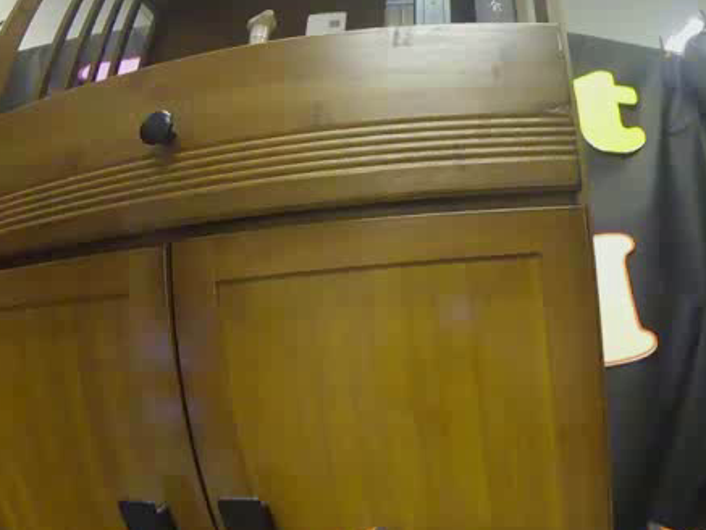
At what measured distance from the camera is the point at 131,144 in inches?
14.23

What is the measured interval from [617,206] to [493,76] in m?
0.915

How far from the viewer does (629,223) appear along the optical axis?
1072 mm

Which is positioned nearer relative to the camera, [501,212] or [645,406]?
[501,212]

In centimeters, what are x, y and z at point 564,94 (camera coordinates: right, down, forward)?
(13.7, -13.9, 32.3)

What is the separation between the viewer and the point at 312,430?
1.034 ft

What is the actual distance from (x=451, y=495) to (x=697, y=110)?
130.8 centimetres

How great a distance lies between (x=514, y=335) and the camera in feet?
0.987

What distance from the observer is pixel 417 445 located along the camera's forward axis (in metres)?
0.304

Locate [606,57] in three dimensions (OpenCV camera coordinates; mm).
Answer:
(662, -699, 1253)

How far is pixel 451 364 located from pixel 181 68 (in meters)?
0.321

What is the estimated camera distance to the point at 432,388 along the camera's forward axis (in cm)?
30.6

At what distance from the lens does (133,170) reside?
1.170 feet

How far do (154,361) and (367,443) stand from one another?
0.520 ft

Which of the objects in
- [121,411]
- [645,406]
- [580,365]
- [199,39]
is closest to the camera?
[580,365]

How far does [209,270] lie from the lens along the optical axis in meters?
0.336

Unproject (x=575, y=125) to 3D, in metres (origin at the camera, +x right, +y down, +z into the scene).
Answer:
(0.143, -0.111, 0.317)

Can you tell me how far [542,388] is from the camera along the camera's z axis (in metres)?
0.295

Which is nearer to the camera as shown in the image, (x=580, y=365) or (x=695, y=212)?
(x=580, y=365)

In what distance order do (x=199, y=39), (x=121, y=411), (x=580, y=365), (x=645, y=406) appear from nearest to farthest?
1. (x=580, y=365)
2. (x=121, y=411)
3. (x=199, y=39)
4. (x=645, y=406)

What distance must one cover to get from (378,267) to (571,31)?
1.388 m

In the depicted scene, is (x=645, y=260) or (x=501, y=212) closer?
(x=501, y=212)

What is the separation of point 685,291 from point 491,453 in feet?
3.266
